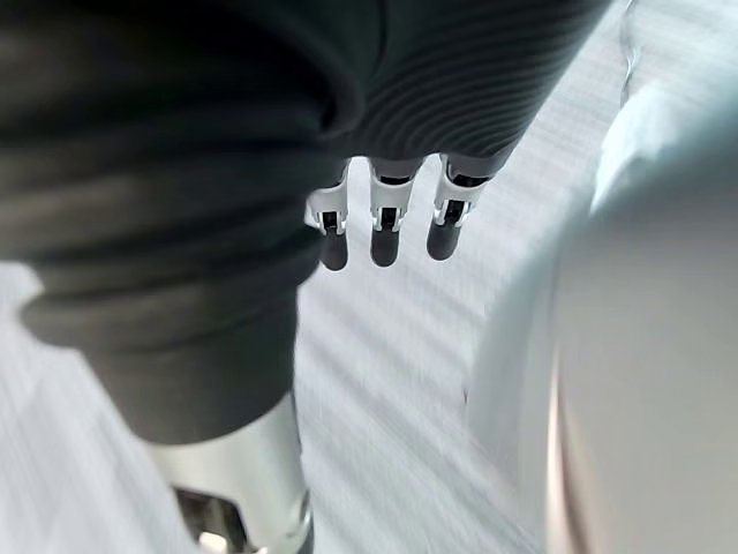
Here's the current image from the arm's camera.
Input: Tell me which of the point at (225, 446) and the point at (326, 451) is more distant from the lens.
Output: The point at (326, 451).
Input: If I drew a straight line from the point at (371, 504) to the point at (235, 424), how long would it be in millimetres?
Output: 544 mm.
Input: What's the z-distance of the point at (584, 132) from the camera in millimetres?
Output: 484 mm.
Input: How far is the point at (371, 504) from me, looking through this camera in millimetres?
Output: 520 mm.
